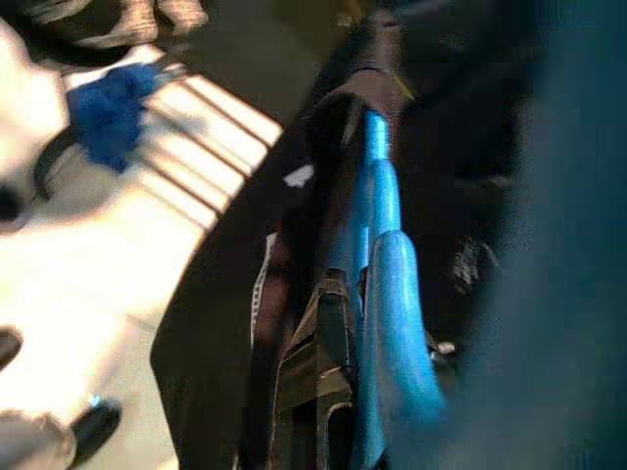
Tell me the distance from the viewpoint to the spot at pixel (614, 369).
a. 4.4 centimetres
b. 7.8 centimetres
b
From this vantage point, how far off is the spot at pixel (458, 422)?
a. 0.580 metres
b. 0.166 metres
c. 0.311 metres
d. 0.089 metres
d
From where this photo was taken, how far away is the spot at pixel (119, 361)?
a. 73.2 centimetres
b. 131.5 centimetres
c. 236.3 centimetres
a
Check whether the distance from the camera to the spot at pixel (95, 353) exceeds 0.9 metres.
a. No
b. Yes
a
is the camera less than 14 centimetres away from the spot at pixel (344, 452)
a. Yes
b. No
a
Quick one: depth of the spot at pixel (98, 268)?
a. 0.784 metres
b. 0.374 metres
a
